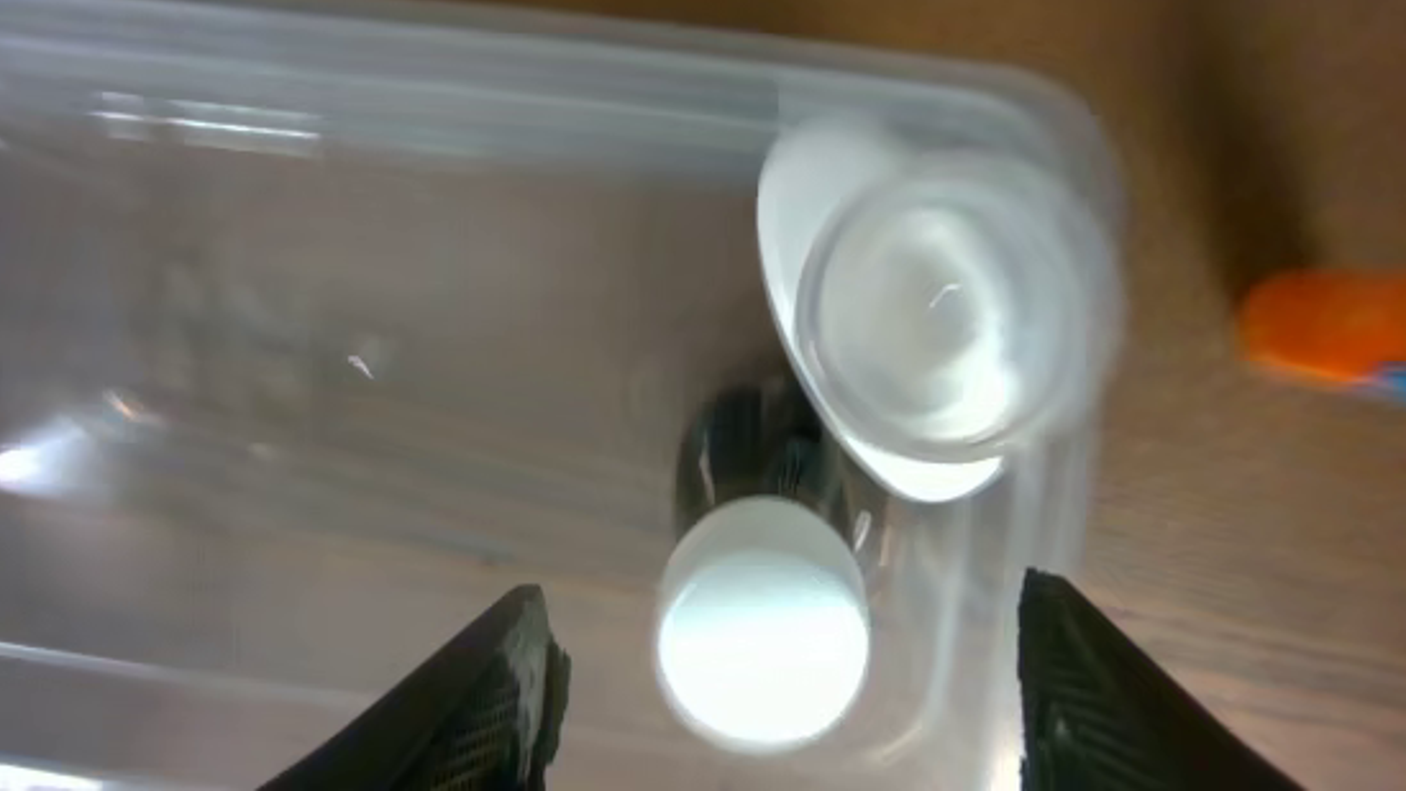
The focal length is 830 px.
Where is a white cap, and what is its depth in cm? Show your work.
Location: (761, 613)
Endpoints: (659, 624), (866, 624)
Size in the image = 866 - 659 = 207 px
Actual size ≈ 2.9 cm
Distance = focal length × actual size / size in the image = 830 × 2.9 / 207 = 11.6 cm
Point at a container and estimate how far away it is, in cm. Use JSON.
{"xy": [352, 287], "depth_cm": 23.2}
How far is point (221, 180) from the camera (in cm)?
23.3
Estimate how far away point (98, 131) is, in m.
0.234
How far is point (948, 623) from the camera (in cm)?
22.9
